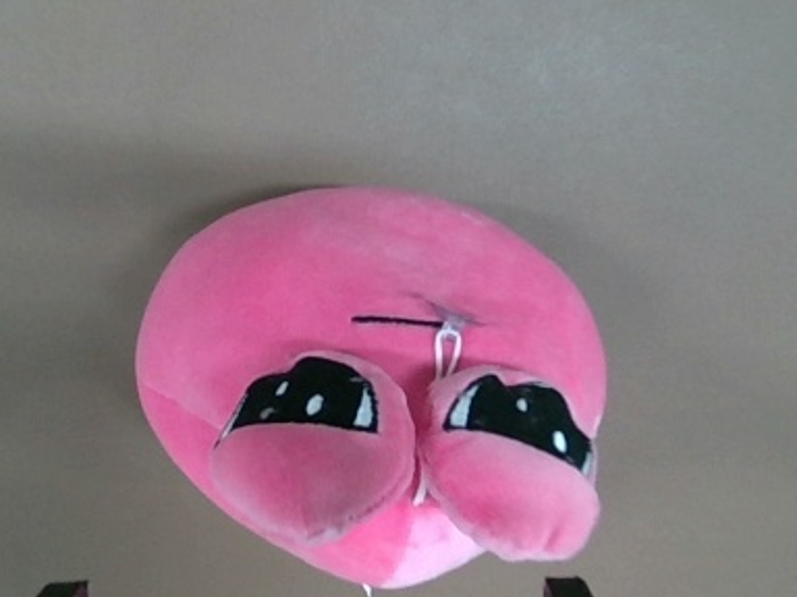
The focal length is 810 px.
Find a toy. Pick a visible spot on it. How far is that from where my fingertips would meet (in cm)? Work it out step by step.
Where the fingertips would meet: pixel (317, 593), depth ~ 16.4 cm
Toy: pixel (372, 370), depth ~ 24.1 cm
Forward = object depth - fingertip depth = 24.1 - 16.4 = 7.7 cm
Right of the fingertips ~ 1.2 cm
Down from the fingertips ~ -3.9 cm
Straight-line distance = sqrt(forward**2 + right**2 + down**2) = sqrt(7.7**2 + 1.2**2 + (-3.9)**2) = 8.7 cm
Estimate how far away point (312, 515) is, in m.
0.208
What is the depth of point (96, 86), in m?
0.368
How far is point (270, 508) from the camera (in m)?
0.212
